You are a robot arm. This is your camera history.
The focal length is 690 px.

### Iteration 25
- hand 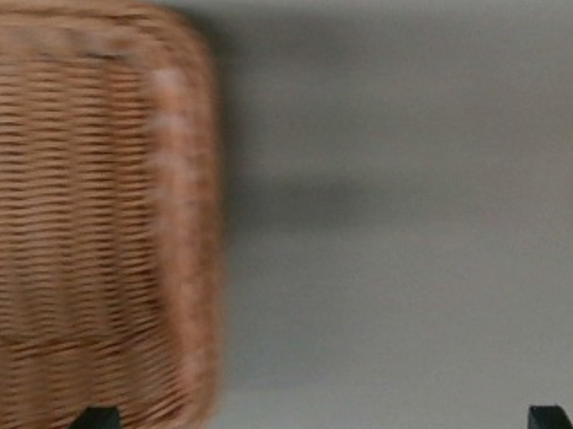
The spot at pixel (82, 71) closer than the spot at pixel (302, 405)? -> yep
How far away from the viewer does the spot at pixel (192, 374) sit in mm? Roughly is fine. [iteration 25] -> 389

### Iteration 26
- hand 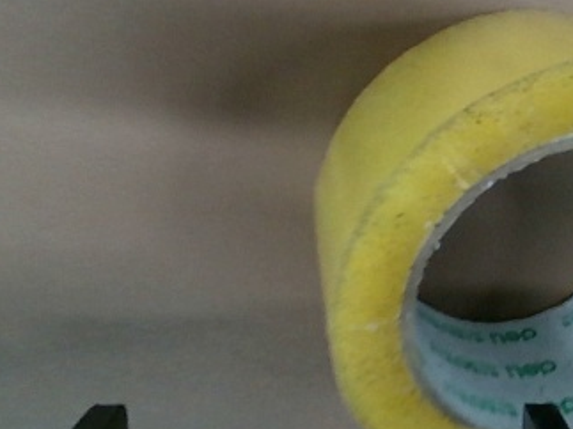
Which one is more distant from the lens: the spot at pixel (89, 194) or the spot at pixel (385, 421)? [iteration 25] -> spot at pixel (385, 421)
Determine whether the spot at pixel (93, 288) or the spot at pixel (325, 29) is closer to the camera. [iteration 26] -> spot at pixel (325, 29)
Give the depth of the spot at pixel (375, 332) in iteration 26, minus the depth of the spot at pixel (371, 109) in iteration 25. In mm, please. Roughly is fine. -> -244
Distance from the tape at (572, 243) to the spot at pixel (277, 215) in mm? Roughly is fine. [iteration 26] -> 86
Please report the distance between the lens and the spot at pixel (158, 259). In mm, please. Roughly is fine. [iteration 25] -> 412
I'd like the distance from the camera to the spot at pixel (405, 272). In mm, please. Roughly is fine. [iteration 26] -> 137
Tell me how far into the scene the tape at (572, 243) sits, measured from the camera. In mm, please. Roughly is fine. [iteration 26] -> 194
